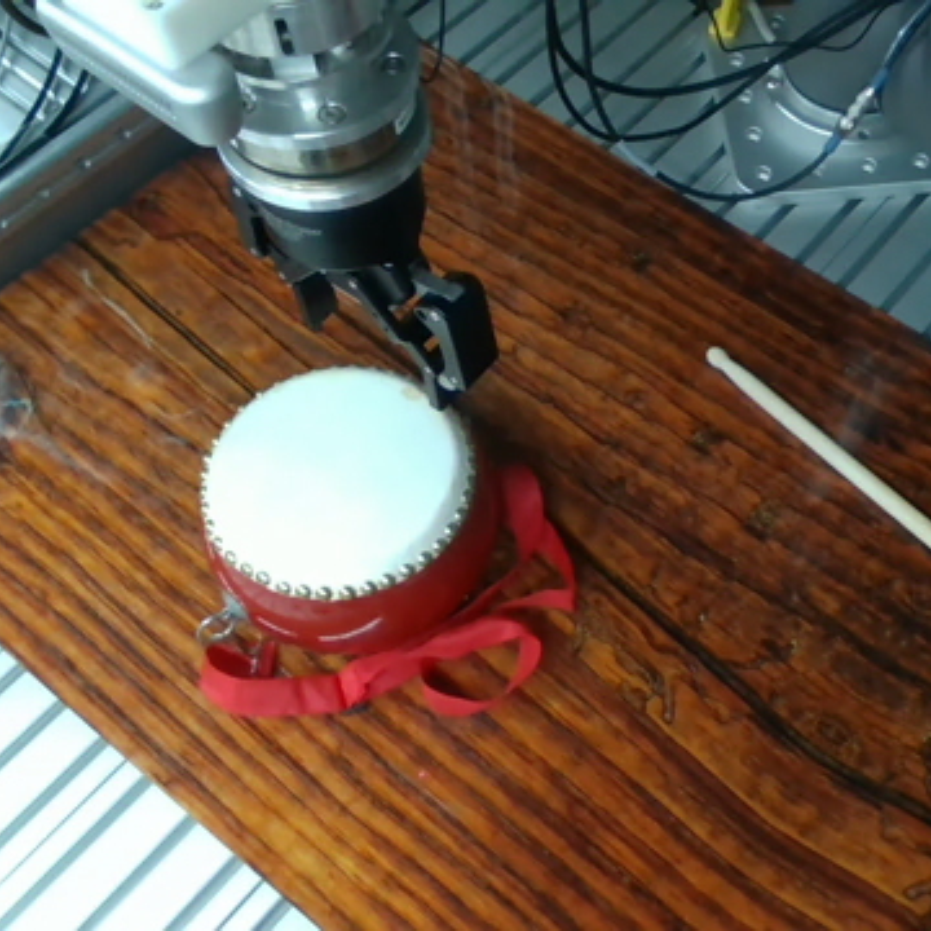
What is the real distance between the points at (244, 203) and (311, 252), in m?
0.088
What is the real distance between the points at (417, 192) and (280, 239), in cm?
6.4
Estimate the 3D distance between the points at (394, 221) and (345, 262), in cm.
2.9
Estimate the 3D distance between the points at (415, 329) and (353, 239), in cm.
7.3
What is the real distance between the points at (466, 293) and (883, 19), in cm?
51.8
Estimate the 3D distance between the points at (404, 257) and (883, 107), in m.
0.530
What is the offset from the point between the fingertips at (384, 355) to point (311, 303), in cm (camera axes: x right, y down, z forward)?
-3.8, -2.8, -0.5
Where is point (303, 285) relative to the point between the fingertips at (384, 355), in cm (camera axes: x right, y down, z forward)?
-3.9, -3.5, -1.9
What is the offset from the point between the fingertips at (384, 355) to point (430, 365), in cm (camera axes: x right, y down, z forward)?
3.5, 1.1, -6.3
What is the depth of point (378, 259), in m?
0.536
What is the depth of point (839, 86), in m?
0.970
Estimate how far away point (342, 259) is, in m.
0.528
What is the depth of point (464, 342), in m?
0.565
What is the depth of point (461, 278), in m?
0.548
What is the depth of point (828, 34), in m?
0.936
